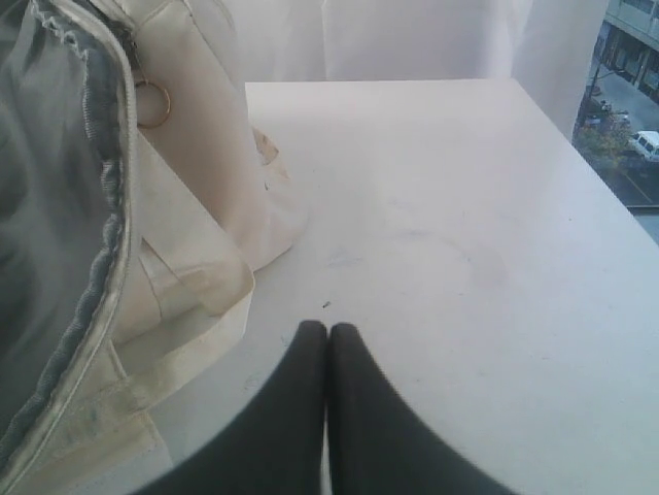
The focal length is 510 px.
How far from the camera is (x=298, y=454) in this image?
0.220 ft

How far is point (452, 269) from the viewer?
14.75 inches

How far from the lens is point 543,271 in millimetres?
368

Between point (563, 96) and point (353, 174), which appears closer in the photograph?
point (353, 174)

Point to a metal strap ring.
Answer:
(152,103)

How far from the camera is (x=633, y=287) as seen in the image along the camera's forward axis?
350 mm

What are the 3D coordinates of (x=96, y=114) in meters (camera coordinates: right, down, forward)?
(-0.084, -0.041, 0.184)

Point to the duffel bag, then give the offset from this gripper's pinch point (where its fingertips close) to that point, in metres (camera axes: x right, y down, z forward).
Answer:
[176,259], offset (-0.088, -0.015, 0.173)

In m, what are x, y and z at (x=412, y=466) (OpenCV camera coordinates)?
(0.011, 0.030, 0.065)

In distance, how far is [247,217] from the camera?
325mm

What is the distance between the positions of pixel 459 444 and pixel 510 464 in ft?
0.083

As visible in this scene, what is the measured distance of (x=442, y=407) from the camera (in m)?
0.284

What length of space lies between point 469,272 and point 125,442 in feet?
0.809

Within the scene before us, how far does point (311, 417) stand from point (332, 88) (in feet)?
2.063

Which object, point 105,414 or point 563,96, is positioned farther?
point 563,96

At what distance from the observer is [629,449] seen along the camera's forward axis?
259 mm

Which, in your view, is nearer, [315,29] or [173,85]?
[173,85]

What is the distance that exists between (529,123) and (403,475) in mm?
561

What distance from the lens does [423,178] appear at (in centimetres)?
47.8
